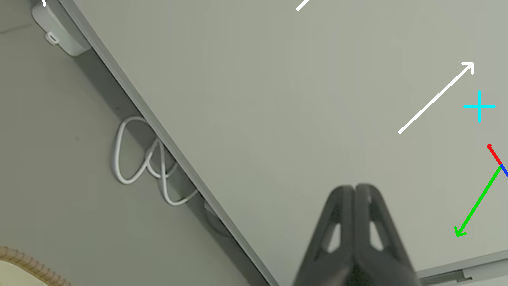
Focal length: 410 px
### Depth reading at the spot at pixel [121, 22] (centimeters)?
72.9

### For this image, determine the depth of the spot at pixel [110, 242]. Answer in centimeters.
73.6

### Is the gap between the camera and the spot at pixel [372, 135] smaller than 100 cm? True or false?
True.

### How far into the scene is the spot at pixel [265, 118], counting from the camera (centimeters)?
74.9

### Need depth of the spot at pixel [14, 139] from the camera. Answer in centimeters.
66.5

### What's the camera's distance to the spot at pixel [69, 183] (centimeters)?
71.3

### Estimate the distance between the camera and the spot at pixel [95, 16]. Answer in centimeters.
73.6

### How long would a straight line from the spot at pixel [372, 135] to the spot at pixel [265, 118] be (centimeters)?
19.1

